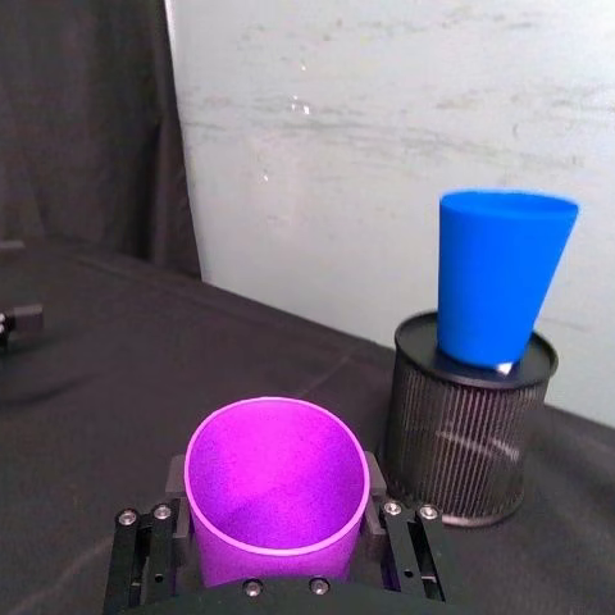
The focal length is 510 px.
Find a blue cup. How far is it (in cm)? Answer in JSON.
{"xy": [502, 240], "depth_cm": 22.7}
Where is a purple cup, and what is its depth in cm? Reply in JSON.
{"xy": [278, 481], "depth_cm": 17.3}
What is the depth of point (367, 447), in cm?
34.8
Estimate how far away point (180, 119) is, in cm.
97.2
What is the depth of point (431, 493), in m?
0.285
